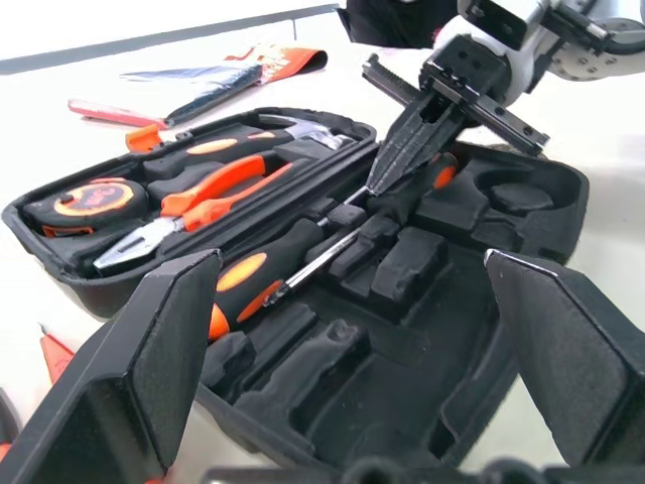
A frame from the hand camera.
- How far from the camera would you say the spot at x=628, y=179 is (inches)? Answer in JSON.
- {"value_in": 11.7}
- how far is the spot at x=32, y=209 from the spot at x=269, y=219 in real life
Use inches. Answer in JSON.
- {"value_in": 5.7}
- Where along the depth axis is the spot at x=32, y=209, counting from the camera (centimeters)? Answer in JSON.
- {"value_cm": 23.6}
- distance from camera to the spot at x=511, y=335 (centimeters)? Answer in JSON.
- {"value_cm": 9.2}
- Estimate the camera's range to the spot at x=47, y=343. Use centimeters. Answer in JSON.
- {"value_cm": 18.7}
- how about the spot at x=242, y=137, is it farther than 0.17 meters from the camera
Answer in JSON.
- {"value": true}
